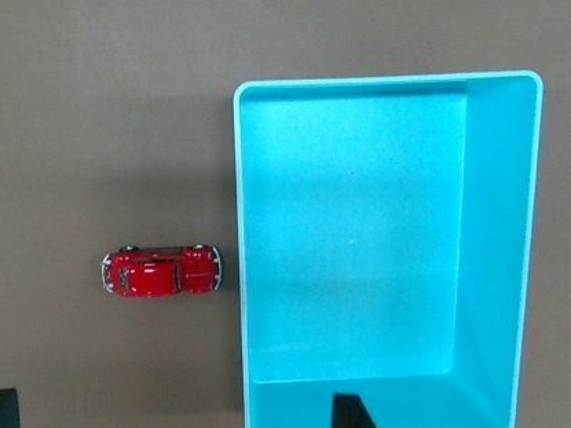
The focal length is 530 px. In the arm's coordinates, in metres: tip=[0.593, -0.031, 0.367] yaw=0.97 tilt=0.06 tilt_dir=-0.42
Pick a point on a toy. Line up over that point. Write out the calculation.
Toy: pixel (161, 273)
Where the gripper would land: (196, 210)
Offset right in the image ≈ -0.032 m
Offset up in the image ≈ -0.052 m
Image right, in the arm's axes = (cos(yaw), sin(yaw)) = (cos(0.97), sin(0.97)) = (0.565, 0.825)
Image up, in the arm's axes = (-sin(yaw), cos(yaw)) = (-0.825, 0.565)
Move = offset right × image right + offset up × image up = -0.032 × (0.565, 0.825) + (-0.052) × (-0.825, 0.565) = (0.025, -0.056) m
Target = tip + move = (0.593, -0.031) + (0.025, -0.056) = (0.618, -0.087) m
Distance to move = √(0.025² + (-0.056)²) = 0.061 m
Lined up before the move (within 0.02 m)? 0.061 ≥ 0.02, so no
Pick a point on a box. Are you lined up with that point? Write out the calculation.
Box: pixel (494, 293)
Where the gripper would land: (196, 210)
Offset right in the image ≈ 0.270 m
Offset up in the image ≈ -0.071 m
Image right, in the arm's axes = (cos(yaw), sin(yaw)) = (cos(0.97), sin(0.97)) = (0.565, 0.825)
Image up, in the arm's axes = (-sin(yaw), cos(yaw)) = (-0.825, 0.565)
Move = offset right × image right + offset up × image up = 0.270 × (0.565, 0.825) + (-0.071) × (-0.825, 0.565) = (0.211, 0.183) m
Target = tip + move = (0.593, -0.031) + (0.211, 0.183) = (0.804, 0.152) m
Distance to move = √(0.211² + 0.183²) = 0.279 m
Lined up (within 0.02 m)? 0.279 ≥ 0.02, so no
